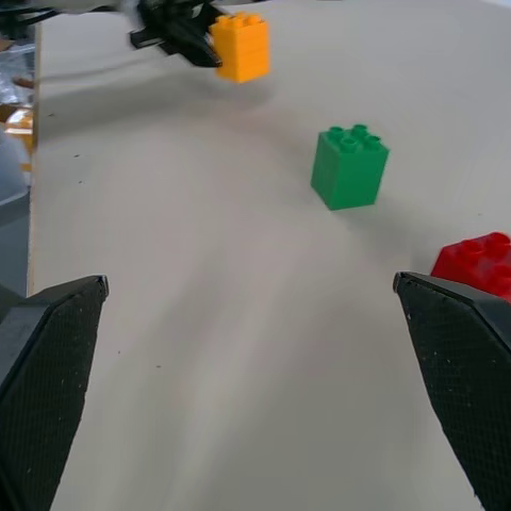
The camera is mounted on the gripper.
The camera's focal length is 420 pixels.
### After turning this image a quarter turn clockwise, is the red cube at (487, 263) above or below the green cube at (351, 157)?
below

### If this photo were mirrored horizontally, would the red cube at (487, 263) appear to the right or left of the orange-yellow cube at (241, 34)?
left

### A hand reaching in from which edge of the photo is less likely to knock the green cube at (351, 157), right or left?
left

